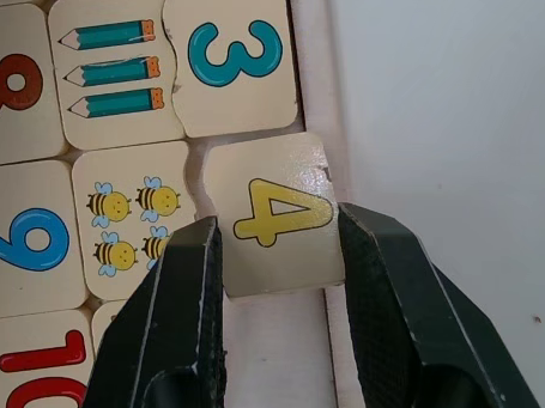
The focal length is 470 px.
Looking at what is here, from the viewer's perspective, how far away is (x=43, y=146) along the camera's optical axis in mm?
103

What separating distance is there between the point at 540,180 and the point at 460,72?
0.03m

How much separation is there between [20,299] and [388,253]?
8.5cm

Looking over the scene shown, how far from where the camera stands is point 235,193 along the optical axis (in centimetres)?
9.8

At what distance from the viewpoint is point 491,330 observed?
6.6 cm

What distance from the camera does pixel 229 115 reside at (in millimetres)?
106

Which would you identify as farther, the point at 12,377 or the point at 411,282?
the point at 12,377

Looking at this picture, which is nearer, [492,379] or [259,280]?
[492,379]

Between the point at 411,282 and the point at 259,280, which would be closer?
the point at 411,282

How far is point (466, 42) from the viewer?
113 mm

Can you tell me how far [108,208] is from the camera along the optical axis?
106 mm

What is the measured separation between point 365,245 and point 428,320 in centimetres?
2.0

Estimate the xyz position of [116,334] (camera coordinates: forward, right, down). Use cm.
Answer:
(6.4, -2.2, 1.8)

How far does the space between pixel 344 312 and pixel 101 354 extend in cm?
6.6

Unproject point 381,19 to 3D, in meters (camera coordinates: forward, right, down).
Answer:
(0.110, 0.025, -0.043)

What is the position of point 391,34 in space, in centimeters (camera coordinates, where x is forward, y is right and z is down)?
(11.1, 2.7, -4.0)

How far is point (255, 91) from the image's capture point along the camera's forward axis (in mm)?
106

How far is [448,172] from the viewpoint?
11.5 cm

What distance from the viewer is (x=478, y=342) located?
0.06 meters
